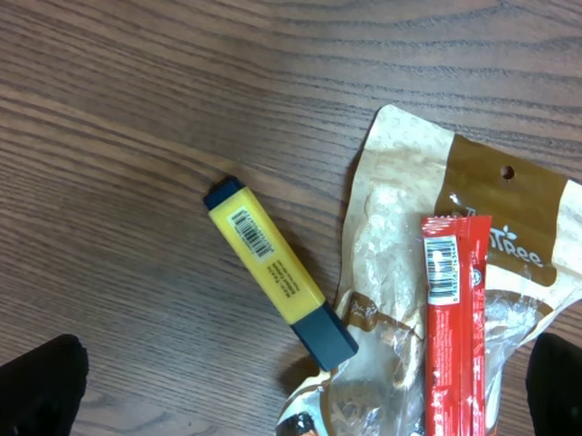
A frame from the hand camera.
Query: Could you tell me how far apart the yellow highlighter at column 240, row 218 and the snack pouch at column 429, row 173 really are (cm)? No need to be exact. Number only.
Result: 10
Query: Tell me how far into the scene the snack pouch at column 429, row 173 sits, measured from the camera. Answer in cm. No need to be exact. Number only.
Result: 20
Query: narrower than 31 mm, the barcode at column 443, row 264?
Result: yes
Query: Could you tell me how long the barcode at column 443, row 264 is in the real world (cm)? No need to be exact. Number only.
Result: 3
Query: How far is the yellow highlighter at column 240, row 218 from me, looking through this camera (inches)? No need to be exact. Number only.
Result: 8
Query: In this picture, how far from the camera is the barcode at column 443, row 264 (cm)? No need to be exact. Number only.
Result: 19
